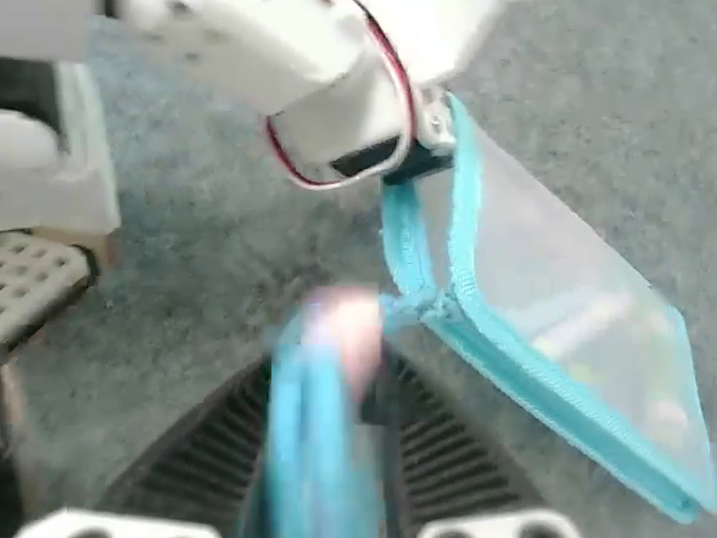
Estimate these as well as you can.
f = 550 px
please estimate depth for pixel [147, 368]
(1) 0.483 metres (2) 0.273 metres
2
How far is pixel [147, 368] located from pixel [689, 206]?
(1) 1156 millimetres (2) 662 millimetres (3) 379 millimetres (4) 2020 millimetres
3
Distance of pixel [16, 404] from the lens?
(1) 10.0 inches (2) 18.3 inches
1
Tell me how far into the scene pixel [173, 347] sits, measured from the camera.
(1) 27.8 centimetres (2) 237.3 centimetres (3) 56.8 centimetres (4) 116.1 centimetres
1
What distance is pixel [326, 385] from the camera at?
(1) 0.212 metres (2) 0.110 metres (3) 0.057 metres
2
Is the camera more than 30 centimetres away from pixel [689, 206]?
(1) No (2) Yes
2
